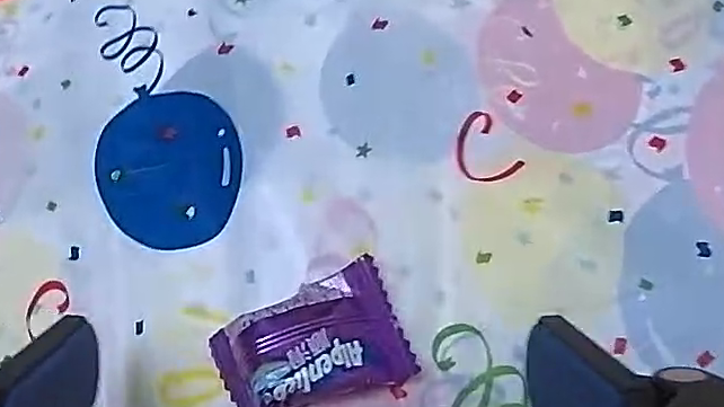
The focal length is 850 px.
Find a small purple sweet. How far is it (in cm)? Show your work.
Pixel: (330, 341)
Opposite edges: (229, 393), (394, 314)
Size in pixels = sqrt((394 - 229)**2 + (393 - 314)**2) = 183 px
Real size ~ 3.7 cm
Depth = focal length * real size / size in pixels = 850 * 3.7 / 183 = 17.2 cm
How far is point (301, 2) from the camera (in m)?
0.223
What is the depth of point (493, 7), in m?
0.213
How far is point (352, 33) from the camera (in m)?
0.215
